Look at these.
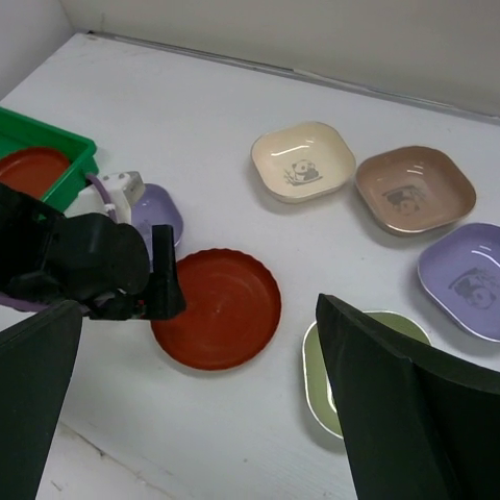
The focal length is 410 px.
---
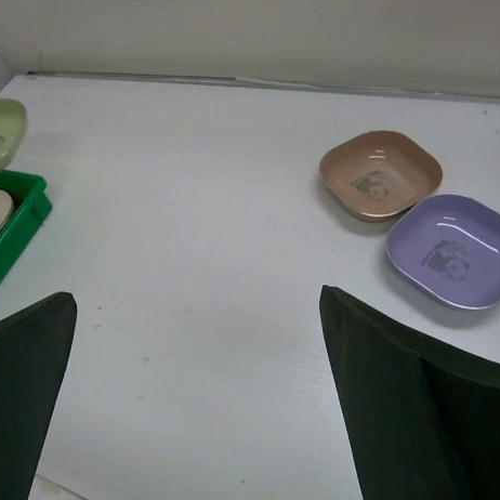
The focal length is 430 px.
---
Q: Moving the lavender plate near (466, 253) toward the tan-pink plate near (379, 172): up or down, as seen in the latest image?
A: Up
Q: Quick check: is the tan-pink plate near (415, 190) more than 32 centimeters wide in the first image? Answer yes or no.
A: No
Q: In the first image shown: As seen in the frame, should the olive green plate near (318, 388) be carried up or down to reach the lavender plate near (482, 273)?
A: Up
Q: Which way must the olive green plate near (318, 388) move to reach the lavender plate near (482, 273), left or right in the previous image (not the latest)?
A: Right
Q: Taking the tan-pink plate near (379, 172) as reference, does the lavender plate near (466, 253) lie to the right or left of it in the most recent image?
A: Right
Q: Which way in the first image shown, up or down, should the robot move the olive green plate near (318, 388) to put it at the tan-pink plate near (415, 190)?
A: Up
